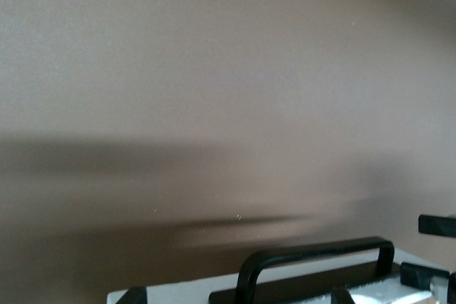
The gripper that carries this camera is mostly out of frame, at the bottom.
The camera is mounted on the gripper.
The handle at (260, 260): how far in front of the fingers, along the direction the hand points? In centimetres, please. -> 6.5
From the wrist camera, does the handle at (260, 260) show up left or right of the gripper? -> right
